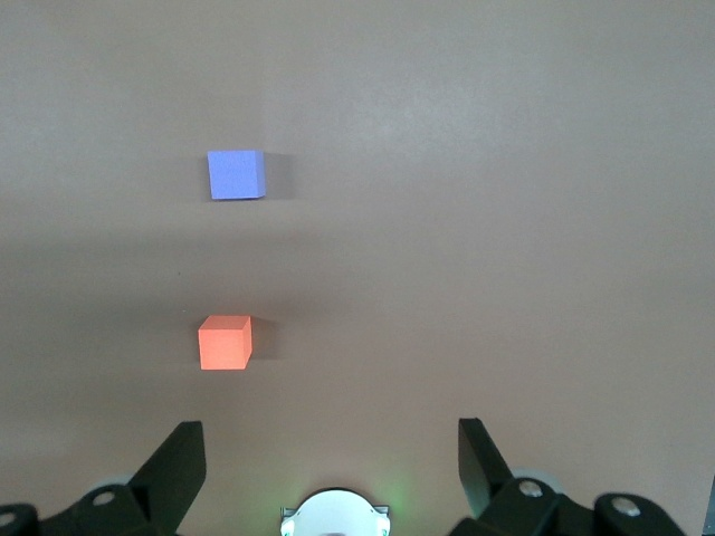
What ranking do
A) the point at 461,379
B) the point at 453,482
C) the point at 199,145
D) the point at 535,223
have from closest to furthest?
1. the point at 199,145
2. the point at 535,223
3. the point at 461,379
4. the point at 453,482

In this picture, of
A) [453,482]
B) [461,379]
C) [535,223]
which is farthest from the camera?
[453,482]

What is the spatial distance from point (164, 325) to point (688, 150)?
2.667 ft

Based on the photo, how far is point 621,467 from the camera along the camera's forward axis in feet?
2.44

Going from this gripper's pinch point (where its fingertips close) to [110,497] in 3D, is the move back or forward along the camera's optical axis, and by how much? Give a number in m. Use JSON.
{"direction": "back", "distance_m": 0.061}

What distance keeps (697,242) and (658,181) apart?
120 millimetres

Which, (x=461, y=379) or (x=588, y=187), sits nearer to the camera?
(x=588, y=187)

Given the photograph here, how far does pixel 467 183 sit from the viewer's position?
0.62 meters

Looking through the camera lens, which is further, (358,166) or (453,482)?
(453,482)

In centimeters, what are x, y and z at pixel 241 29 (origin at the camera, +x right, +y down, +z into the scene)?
(-15.5, -31.4, 55.9)

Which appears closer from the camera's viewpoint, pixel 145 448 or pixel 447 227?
pixel 447 227

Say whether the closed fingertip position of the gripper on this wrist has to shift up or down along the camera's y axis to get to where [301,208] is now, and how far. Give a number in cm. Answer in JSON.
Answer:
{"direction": "up", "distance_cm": 14.8}

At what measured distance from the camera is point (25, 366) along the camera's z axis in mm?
658

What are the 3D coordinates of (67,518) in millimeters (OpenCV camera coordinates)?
(-70, 60, 103)

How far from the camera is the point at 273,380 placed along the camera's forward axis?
26.80 inches

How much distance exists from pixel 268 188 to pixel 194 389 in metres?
0.34

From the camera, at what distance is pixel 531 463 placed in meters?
0.74

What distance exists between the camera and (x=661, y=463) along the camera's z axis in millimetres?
747

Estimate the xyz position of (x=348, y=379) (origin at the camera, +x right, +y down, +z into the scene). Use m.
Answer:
(-0.020, 0.173, 0.685)

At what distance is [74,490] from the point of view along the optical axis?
2.341 ft

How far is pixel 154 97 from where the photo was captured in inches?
22.65

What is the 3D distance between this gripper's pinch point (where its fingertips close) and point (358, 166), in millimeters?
488

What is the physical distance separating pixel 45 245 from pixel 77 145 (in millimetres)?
153

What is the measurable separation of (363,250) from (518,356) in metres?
0.30

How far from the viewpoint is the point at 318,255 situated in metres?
0.64

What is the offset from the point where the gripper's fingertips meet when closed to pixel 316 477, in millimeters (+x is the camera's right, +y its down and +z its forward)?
(-63, 291, 562)

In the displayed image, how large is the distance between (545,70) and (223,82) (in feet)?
1.43
